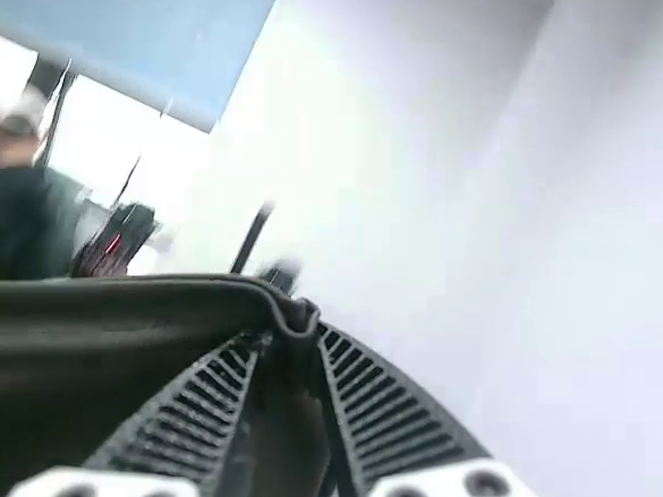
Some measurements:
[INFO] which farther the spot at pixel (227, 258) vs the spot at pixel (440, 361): The spot at pixel (227, 258)
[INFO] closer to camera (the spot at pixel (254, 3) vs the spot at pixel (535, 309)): The spot at pixel (535, 309)
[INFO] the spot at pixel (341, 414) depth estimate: 0.1 m
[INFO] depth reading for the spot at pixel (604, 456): 1.1 m
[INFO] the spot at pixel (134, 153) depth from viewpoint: 2.2 m
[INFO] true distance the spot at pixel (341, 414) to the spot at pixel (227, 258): 2.0 m
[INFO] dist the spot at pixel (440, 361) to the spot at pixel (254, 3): 1.6 m
